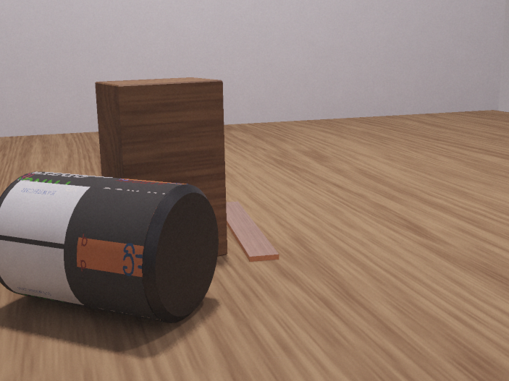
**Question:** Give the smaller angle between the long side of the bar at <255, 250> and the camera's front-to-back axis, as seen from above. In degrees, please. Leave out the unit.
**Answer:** 12

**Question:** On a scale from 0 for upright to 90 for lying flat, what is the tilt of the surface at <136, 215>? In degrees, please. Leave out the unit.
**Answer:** 46

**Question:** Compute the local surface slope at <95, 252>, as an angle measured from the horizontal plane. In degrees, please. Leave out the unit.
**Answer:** 79

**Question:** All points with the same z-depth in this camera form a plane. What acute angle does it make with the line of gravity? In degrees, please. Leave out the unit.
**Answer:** 13

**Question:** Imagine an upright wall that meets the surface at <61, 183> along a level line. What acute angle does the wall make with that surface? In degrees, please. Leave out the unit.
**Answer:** 74

